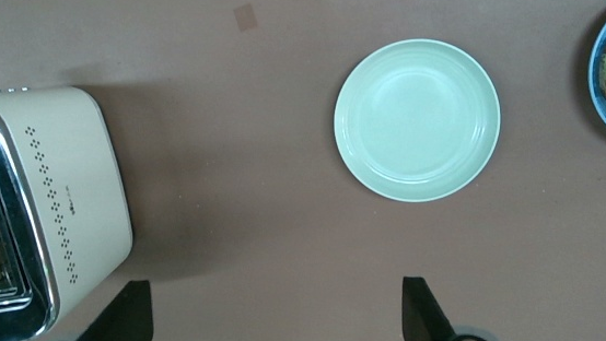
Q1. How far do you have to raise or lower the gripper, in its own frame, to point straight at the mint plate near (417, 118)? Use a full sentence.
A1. The up/down offset of the mint plate near (417, 118) from the tool axis, in gripper coordinates, is 42mm up.

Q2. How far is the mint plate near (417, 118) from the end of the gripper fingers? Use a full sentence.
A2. The gap between the jaw tips and the mint plate near (417, 118) is about 401mm.

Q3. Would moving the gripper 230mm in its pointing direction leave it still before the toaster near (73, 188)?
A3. yep

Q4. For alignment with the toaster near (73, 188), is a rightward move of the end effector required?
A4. nope

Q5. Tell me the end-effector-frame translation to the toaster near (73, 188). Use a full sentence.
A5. The fingertips will meet the toaster near (73, 188) after a gripper-frame move of 241mm left, 29mm down and 289mm forward.

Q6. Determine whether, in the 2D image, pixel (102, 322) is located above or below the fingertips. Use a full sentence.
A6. Pixel (102, 322) appears below the fingertips in the 2D image.

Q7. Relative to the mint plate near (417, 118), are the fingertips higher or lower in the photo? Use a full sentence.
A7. In the photo, the fingertips appear lower than the mint plate near (417, 118).

